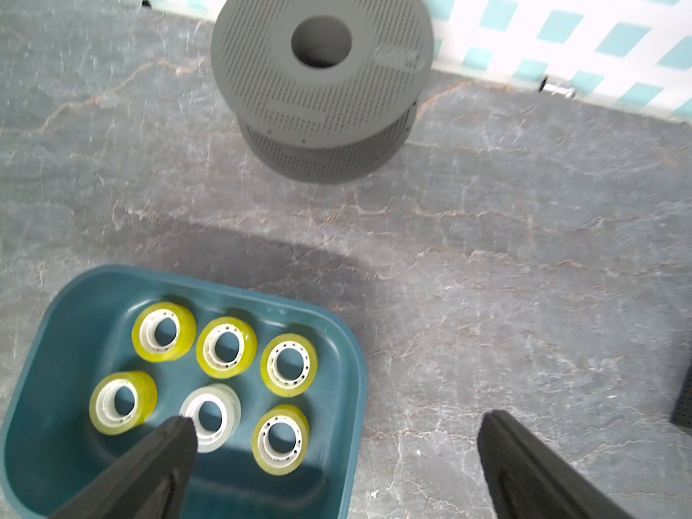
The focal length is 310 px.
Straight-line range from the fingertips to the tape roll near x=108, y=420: 26.5 cm.
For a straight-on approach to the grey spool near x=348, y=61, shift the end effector 0.7 cm to the right and 11.7 cm up.
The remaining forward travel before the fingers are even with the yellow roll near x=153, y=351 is 14.5 cm.
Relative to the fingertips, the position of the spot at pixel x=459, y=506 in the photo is lower.
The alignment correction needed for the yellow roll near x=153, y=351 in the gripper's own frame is 16.3 cm to the left and 9.6 cm down.
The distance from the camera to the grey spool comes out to 26.8 cm.
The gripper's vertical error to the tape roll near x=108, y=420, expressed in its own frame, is 13.8 cm down.
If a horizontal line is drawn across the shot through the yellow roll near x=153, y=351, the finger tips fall below it.
